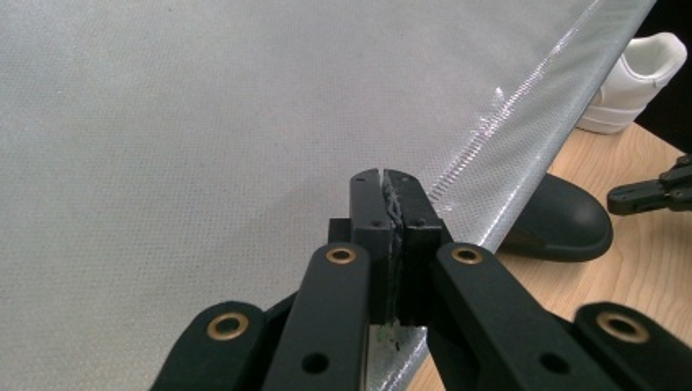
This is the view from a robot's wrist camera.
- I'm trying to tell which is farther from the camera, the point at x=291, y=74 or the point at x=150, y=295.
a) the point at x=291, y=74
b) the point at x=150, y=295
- a
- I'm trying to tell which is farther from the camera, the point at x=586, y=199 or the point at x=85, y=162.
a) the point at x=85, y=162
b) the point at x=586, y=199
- b
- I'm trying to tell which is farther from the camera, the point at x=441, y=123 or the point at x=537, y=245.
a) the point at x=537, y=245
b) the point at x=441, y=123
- a
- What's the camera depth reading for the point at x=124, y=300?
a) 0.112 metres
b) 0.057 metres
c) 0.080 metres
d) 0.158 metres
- a
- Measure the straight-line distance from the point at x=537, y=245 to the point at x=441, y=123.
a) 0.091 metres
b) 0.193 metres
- b
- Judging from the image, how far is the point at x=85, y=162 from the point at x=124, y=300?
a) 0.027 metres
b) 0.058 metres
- b
